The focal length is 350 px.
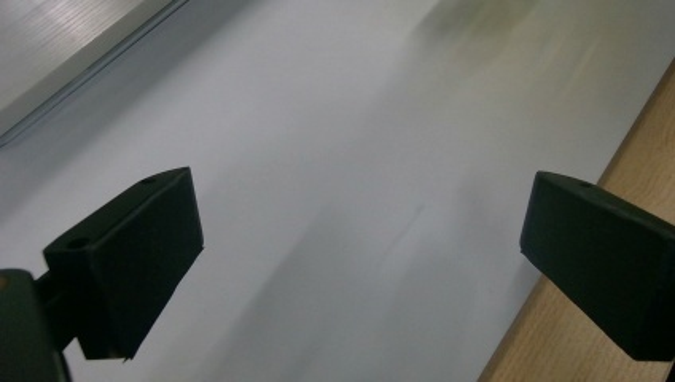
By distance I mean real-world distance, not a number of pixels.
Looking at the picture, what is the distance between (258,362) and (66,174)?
133 mm

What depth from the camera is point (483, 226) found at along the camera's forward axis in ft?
0.405

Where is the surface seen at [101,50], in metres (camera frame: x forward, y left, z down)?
(0.189, 0.130, -0.078)

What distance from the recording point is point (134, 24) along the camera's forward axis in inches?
7.69

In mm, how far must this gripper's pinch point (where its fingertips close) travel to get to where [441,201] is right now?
35

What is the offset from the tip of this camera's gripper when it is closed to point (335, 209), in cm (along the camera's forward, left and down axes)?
(2.4, 1.1, 0.5)

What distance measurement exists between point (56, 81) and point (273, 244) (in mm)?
153

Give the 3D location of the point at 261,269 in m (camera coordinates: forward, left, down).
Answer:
(0.129, 0.028, 0.029)

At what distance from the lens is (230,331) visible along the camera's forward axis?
4.72 inches

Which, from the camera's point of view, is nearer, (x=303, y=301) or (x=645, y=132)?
(x=303, y=301)

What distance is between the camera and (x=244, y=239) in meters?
0.135

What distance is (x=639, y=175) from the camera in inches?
5.58

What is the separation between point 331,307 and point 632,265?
0.084 meters

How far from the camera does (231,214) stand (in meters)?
0.141

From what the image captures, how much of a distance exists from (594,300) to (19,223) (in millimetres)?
214

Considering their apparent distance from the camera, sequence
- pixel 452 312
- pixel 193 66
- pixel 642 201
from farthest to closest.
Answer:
1. pixel 193 66
2. pixel 642 201
3. pixel 452 312

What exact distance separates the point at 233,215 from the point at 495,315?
0.103 meters

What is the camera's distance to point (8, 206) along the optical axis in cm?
16.1

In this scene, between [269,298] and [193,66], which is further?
[193,66]

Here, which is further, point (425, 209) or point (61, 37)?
point (61, 37)

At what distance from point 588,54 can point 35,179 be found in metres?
0.263

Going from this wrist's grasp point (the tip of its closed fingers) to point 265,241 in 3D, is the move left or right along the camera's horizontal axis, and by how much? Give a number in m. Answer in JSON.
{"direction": "left", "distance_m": 0.038}

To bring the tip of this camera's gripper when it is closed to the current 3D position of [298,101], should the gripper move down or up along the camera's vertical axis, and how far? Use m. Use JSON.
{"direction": "up", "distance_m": 0.045}

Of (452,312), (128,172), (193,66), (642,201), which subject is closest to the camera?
(452,312)

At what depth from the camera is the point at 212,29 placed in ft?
0.650

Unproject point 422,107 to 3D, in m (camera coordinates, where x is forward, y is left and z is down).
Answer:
(0.152, -0.037, -0.037)

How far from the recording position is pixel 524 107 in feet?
0.472
